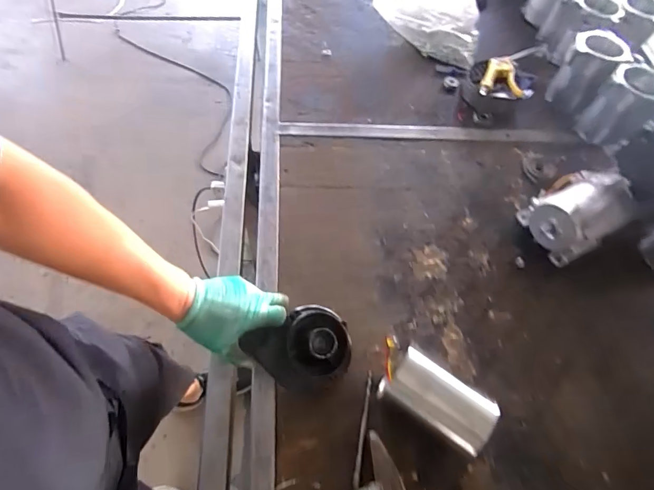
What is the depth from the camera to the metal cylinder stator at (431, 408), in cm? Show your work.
Edges: (393, 369), (492, 434)
Real size across the view ≈ 16.3 cm
Apparent size = √((492 − 393)² + (434 − 369)²) = 118 px
Focal length ≈ 380 px
Depth = focal length × real size / apparent size = 380 × 16.3 / 118 = 52.5 cm
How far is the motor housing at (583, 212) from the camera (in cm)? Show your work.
Edges: (535, 242), (623, 176)
Real size across the view ≈ 19.4 cm
Apparent size = √((623 − 535)² + (242 − 176)²) = 110 px
Depth = focal length × real size / apparent size = 380 × 19.4 / 110 = 67.0 cm
